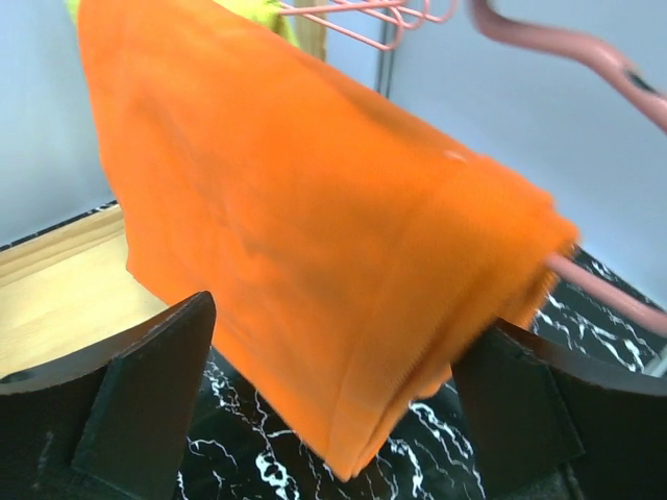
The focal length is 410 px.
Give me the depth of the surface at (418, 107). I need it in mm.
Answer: The depth is 850 millimetres.
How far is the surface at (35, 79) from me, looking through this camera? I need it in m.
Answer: About 0.519 metres from the camera.
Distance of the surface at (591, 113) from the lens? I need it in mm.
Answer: Depth: 579 millimetres.
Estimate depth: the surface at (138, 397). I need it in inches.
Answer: About 3.5 inches.
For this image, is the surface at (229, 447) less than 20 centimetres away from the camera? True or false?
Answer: False.
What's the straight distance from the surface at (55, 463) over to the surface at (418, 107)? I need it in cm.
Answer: Estimated: 88.4 centimetres.
